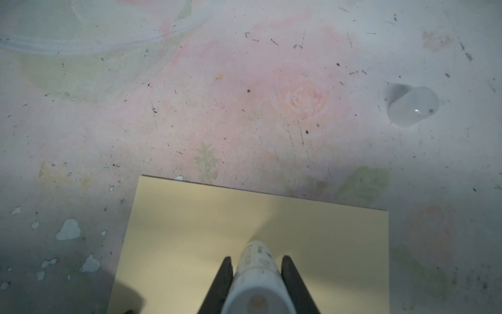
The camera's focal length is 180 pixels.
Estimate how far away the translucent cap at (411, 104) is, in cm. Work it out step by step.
Actual span ≈ 2.5 cm
Endpoints: (406, 93), (420, 121)
Apparent span = √((420 − 406)² + (121 − 93)²) = 31 px
Distance from the camera = focal length × actual span / apparent span = 180 × 2.5 / 31 = 14.5 cm
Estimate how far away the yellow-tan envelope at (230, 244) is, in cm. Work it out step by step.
Actual span ≈ 22.3 cm
Endpoints: (123, 244), (388, 244)
Apparent span = 388 − 123 = 265 px
Distance from the camera = focal length × actual span / apparent span = 180 × 22.3 / 265 = 15.1 cm
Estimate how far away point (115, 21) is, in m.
0.197
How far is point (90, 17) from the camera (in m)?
0.199
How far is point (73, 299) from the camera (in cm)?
14.4
